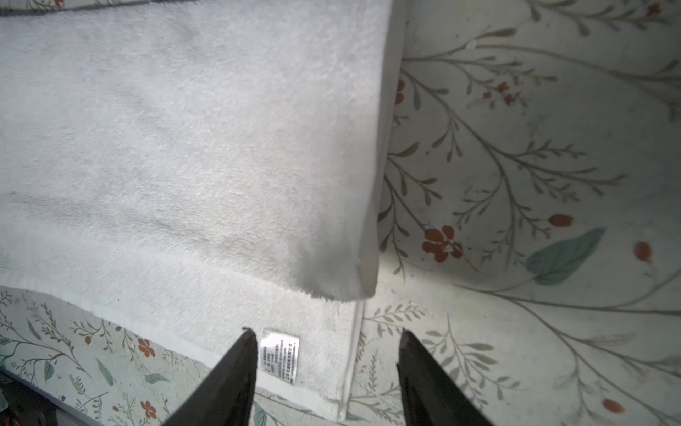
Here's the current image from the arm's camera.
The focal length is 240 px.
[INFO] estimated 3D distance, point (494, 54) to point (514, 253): 0.084 m
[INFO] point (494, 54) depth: 0.102 m
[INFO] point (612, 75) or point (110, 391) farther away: Point (110, 391)
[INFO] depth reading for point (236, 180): 0.121 m
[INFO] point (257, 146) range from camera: 0.115 m
